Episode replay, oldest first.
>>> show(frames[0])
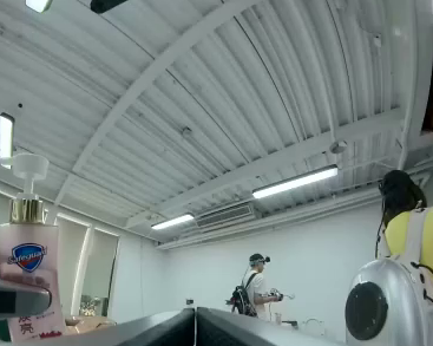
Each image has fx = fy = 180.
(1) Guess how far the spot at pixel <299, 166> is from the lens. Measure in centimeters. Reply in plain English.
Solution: Approximately 271 centimeters.
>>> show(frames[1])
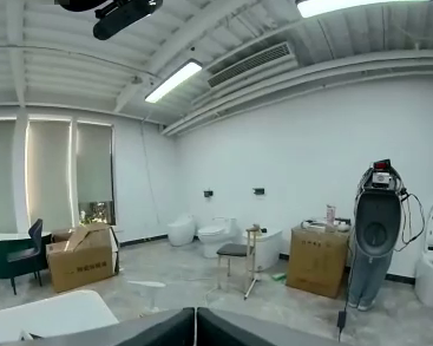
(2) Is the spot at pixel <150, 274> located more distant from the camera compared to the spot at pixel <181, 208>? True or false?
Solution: False
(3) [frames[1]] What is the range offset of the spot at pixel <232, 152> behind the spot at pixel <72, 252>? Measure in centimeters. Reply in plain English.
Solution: About 198 centimeters further away.
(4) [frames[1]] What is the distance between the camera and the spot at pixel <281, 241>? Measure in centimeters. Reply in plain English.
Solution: About 257 centimeters from the camera.
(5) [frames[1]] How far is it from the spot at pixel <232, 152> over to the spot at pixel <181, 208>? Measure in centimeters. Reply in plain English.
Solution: About 197 centimeters apart.
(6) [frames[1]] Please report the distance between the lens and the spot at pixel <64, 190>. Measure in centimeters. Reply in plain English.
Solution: Looks like 273 centimeters.
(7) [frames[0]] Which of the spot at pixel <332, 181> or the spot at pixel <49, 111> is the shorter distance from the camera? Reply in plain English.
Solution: Going with the spot at pixel <49, 111>.
